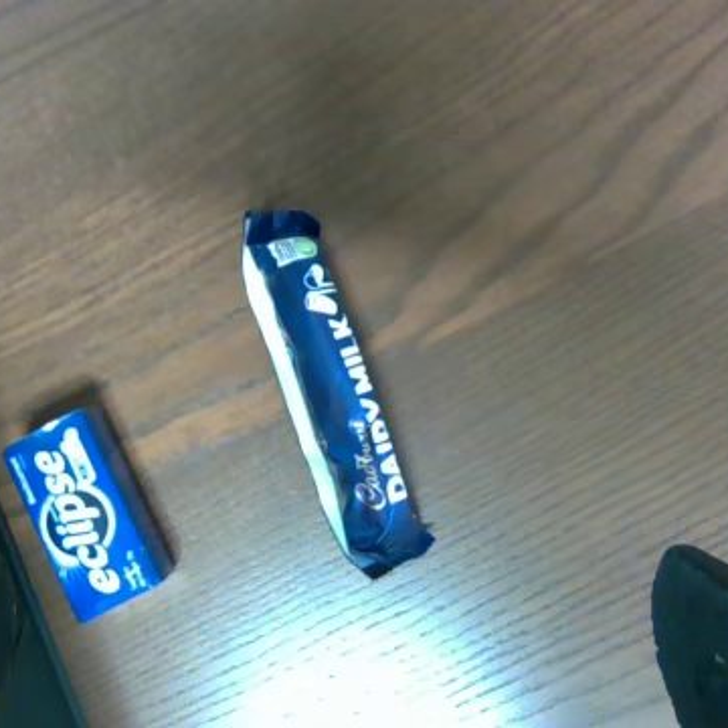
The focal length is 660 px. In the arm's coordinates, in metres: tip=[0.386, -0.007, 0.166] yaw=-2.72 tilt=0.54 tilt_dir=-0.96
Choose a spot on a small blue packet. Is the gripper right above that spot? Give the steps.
Small blue packet: at (332, 401)
Spot straight below the gripper: (371, 494)
Gap right in the image ~ -0.014 m
Gap up in the image ~ 0.035 m
Image right, in the arm's axes = (cos(yaw), sin(yaw)) = (cos(-2.72), sin(-2.72)) = (-0.912, -0.409)
Image up, in the arm's axes = (-sin(yaw), cos(yaw)) = (0.409, -0.912)
Move = gap right * image right + gap up * image up = -0.014 * (-0.912, -0.409) + 0.035 * (0.409, -0.912) = (0.027, -0.026) m
Target = tip + move = (0.386, -0.007) + (0.027, -0.026) = (0.413, -0.033) m
Length of the move = sqrt(0.027**2 + (-0.026)**2) = 0.037 m
Lined up (within 0.02 m)? 0.037 >= 0.02, so no
